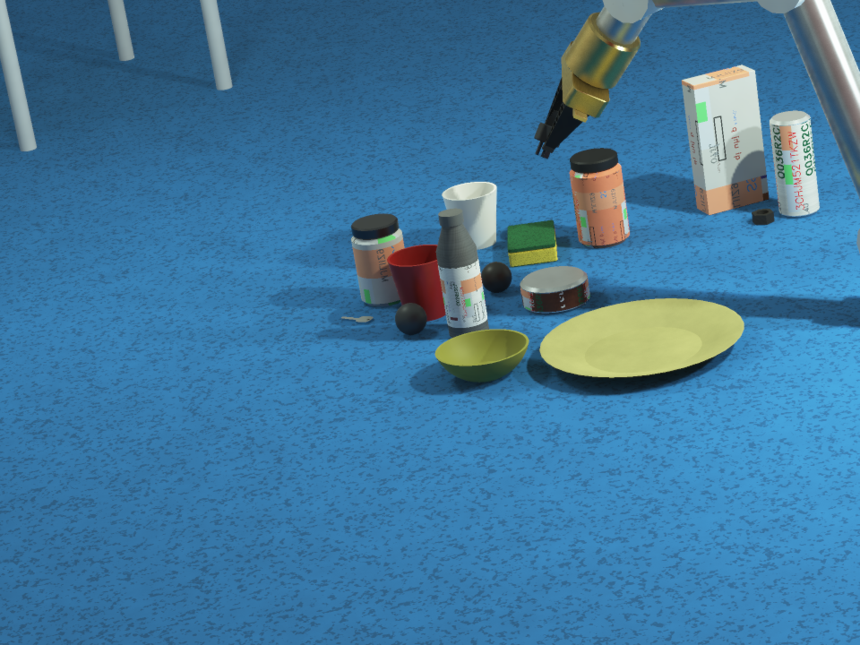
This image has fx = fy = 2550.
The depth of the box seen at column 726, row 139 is 11 feet.
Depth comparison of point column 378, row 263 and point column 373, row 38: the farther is point column 373, row 38.
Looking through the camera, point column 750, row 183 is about 11 feet away.
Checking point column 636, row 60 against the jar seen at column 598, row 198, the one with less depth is the jar seen at column 598, row 198.
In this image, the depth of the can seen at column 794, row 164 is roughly 11 feet.
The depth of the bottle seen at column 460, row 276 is 10 feet.
